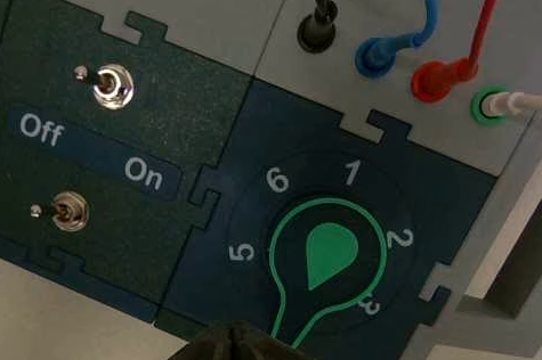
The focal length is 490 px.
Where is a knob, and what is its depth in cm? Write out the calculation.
Location: (324, 258)
Endpoints: (271, 273), (384, 268)
Size in pixels = √((384 − 271)² + (273 − 268)²) = 113 px
True size ≈ 4.0 cm
Distance = focal length × true size / size in pixels = 490 × 4.0 / 113 = 17.3 cm
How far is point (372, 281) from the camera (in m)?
0.17
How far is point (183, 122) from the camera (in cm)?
19.2
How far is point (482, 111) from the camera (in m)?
0.18
